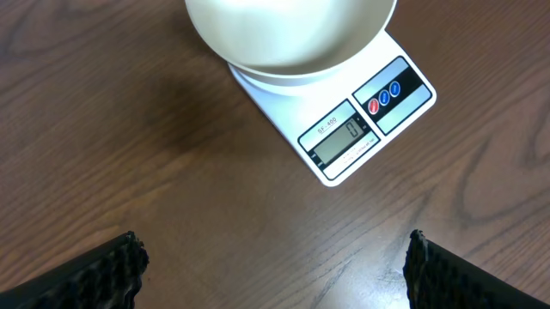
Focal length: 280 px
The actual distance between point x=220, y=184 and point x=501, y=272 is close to 30 cm.
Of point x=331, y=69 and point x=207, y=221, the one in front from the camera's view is point x=331, y=69.
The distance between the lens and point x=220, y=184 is 30 cm.
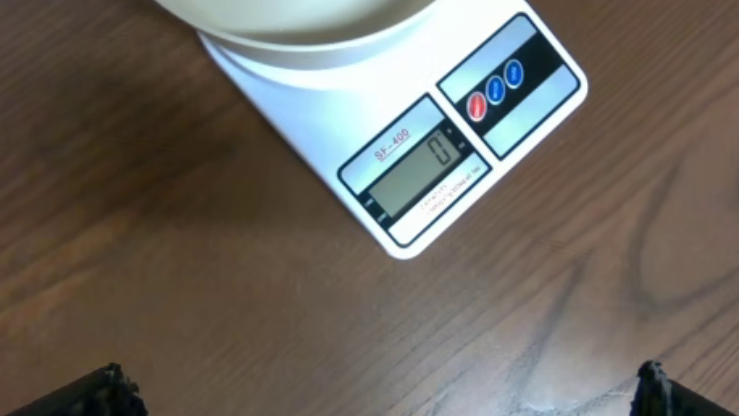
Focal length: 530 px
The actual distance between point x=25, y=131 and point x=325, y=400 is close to 22 cm.
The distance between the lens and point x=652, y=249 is 30 cm.
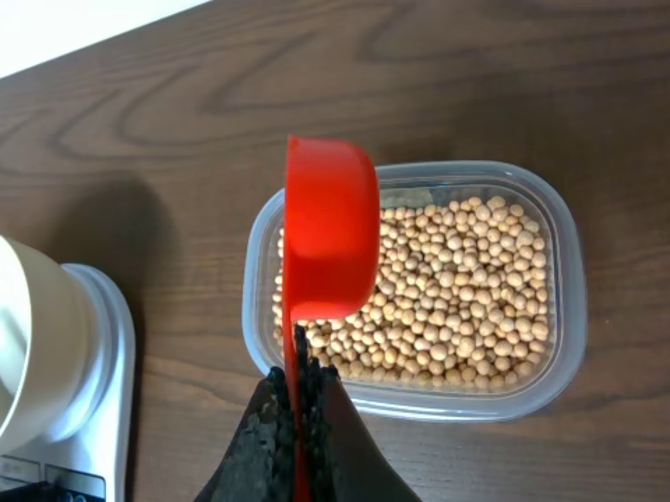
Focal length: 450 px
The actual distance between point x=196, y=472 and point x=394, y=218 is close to 23 cm.
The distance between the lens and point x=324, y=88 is 34 cm.
